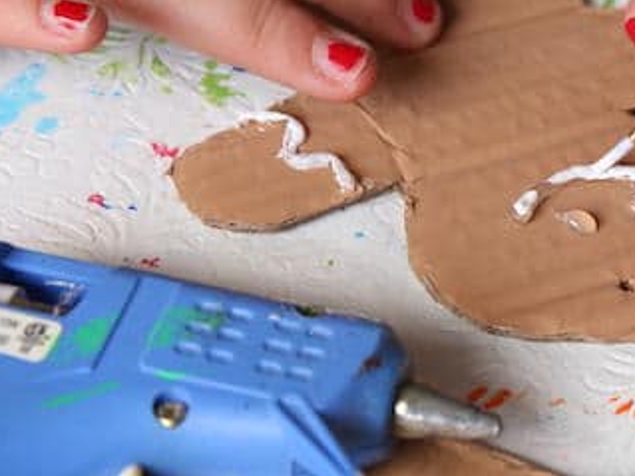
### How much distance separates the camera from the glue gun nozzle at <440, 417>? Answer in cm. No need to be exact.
39 centimeters

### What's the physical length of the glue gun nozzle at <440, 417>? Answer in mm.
24 millimeters

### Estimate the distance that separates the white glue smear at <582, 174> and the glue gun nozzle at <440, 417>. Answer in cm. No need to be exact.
10 centimeters

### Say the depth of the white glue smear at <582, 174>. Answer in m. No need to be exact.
0.47 meters

